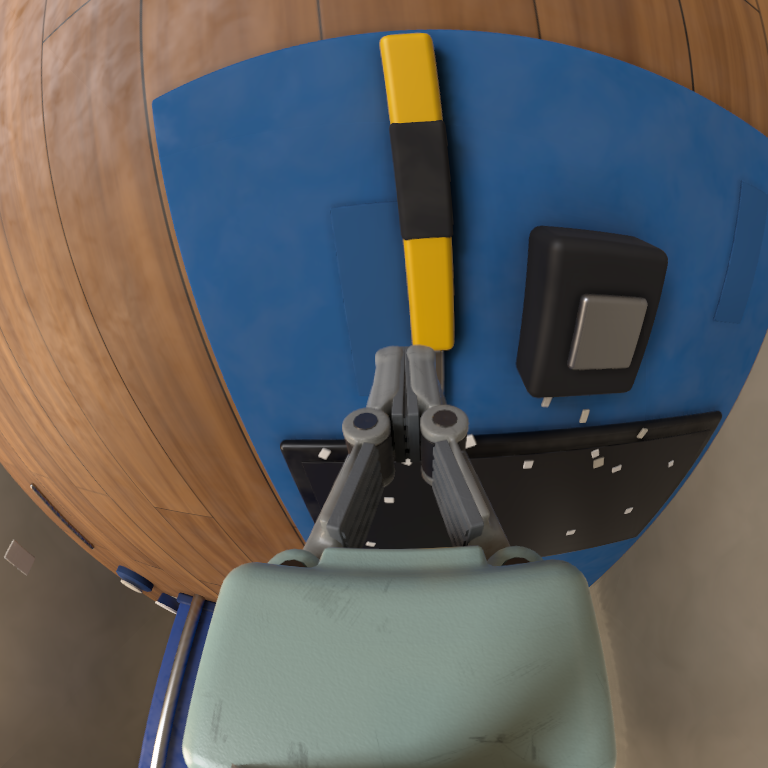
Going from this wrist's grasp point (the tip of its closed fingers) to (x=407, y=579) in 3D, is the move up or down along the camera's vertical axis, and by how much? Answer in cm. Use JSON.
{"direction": "down", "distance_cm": 3.2}

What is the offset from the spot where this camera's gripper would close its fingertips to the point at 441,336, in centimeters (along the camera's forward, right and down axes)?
(7.5, 2.8, -3.2)

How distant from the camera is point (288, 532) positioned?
16.68 inches

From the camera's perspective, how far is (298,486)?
0.318 meters

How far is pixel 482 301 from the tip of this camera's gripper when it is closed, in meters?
0.106

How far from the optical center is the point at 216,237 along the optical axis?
0.187m

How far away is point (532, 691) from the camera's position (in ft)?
0.099

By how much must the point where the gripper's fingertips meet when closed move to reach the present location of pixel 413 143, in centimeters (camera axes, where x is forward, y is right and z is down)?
(0.5, 0.6, -12.6)

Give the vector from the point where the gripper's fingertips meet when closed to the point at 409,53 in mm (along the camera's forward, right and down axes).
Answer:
(-26, 4, -171)

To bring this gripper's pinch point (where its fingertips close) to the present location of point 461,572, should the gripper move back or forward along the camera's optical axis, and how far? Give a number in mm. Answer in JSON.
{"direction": "back", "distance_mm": 85}

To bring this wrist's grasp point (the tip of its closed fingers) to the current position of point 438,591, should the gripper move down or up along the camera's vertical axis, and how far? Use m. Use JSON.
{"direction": "down", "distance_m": 0.033}

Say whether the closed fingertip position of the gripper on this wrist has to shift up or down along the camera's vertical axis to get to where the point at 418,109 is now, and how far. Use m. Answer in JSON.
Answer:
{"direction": "up", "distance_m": 0.143}

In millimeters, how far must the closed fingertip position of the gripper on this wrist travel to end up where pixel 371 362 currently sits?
104

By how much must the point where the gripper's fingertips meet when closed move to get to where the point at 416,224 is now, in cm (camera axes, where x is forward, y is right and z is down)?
(3.3, 0.9, -8.9)

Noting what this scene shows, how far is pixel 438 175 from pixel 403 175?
0.73 inches

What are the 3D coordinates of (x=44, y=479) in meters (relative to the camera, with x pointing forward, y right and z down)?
(0.486, -0.828, 0.233)

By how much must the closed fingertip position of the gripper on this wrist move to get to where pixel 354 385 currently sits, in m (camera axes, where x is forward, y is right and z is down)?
(0.118, -0.032, 0.000)

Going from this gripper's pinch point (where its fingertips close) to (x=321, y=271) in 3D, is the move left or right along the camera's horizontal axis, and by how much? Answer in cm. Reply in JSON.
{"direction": "left", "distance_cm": 4.9}

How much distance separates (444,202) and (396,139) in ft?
0.142

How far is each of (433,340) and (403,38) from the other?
0.608ft
